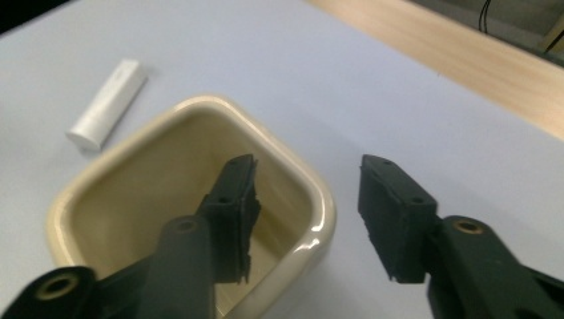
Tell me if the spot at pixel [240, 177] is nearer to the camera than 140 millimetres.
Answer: yes
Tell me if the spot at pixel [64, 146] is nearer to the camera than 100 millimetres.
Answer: no
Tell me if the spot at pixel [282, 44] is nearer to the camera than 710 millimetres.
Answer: yes
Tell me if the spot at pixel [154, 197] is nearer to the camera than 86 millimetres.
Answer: no
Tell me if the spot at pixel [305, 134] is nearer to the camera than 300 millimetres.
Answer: yes
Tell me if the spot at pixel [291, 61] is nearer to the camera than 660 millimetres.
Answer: yes
